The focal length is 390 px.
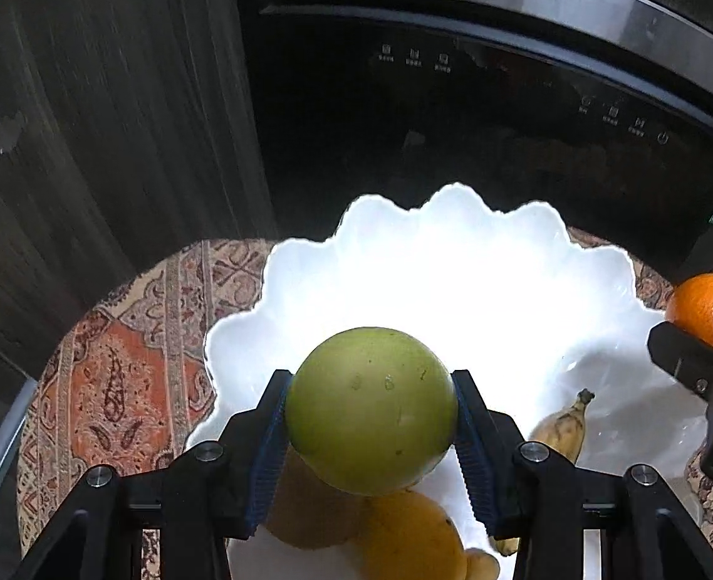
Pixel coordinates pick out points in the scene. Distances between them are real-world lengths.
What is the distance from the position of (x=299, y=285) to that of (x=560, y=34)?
28.9cm

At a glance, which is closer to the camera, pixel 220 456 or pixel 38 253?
pixel 220 456

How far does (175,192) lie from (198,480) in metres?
0.436

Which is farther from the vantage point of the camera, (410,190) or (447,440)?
(410,190)

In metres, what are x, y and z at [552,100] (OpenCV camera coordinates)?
(0.173, -0.168, 0.280)

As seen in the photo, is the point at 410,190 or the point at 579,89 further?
the point at 410,190

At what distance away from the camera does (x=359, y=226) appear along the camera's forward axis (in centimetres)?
23.7

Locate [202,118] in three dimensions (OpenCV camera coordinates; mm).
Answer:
(-192, -210, 415)

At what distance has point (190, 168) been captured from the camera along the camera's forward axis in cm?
43.2

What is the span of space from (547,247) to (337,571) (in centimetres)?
23.3

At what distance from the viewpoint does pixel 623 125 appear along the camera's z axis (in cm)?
26.1

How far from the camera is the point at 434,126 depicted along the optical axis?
35.9 cm

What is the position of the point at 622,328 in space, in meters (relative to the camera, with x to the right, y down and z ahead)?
(0.173, 0.026, 0.207)

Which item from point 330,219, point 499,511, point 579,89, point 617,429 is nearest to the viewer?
point 499,511

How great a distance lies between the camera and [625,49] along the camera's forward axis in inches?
8.32

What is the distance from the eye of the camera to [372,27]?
29.7 centimetres

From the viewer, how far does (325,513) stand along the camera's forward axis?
14.9cm

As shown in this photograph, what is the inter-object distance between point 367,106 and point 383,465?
0.370m

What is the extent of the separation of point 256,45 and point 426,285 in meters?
0.327

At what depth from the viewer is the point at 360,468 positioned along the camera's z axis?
8.4 cm

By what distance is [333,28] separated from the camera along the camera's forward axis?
1.020 feet

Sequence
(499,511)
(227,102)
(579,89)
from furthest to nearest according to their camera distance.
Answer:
1. (227,102)
2. (579,89)
3. (499,511)

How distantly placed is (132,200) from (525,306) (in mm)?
395
